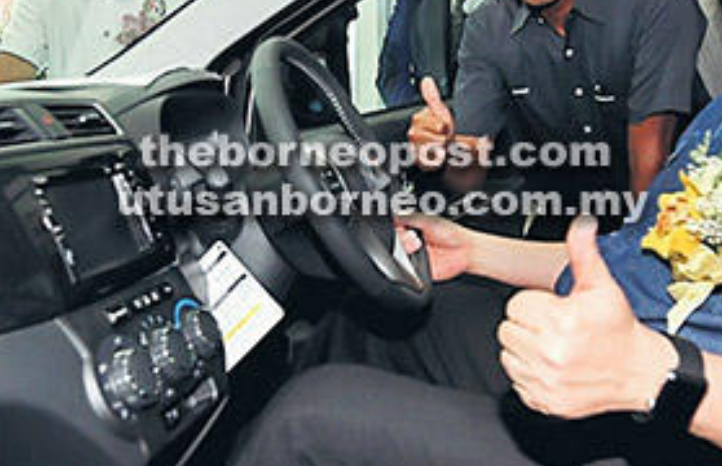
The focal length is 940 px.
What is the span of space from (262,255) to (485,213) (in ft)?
3.55

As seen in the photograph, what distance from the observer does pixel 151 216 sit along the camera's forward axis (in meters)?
1.42

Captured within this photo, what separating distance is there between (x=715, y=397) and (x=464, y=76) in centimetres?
183

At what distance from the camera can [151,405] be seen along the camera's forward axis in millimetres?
1200

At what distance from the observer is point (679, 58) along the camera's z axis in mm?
2436

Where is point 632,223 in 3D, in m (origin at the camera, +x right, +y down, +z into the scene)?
(0.46, -0.02, 1.58)

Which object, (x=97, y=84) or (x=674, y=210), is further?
(x=97, y=84)

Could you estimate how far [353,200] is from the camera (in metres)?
1.46

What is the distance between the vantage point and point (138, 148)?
148 centimetres

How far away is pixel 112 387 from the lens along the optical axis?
117 cm

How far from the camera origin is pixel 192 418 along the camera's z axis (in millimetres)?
1318

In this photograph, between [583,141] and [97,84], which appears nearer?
[97,84]

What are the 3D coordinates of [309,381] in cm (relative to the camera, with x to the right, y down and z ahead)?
(-8, 23, 145)

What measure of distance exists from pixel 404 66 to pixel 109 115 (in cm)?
130

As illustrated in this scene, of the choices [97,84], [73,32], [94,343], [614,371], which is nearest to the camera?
[614,371]

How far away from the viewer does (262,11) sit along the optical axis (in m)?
2.03

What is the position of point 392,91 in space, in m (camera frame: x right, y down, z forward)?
(0.09, -0.41, 2.72)

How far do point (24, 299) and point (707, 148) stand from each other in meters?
0.99

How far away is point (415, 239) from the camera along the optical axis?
67.8 inches

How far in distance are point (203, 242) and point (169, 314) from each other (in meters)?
0.21

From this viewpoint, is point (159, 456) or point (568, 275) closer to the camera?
point (159, 456)

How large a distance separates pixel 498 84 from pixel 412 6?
1.16 ft

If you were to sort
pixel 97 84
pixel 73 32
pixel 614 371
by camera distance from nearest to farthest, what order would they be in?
1. pixel 614 371
2. pixel 97 84
3. pixel 73 32
